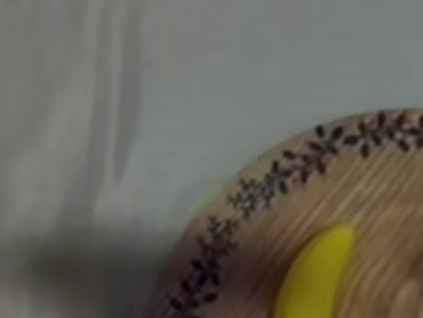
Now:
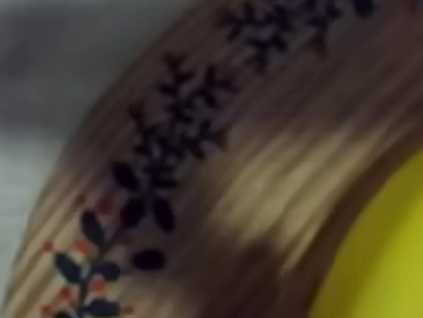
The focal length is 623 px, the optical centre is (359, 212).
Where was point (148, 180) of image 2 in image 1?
[207, 266]
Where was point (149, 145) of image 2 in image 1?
[206, 252]
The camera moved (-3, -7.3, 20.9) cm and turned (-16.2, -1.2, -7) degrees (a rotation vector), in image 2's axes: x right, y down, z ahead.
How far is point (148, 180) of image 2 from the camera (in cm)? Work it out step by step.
In image 1: (207, 266)
Lens distortion: too large to triangulate
Depth ≈ 14.4 cm
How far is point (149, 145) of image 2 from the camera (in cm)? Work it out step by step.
In image 1: (206, 252)
Lens distortion: too large to triangulate
Depth ≈ 14.4 cm
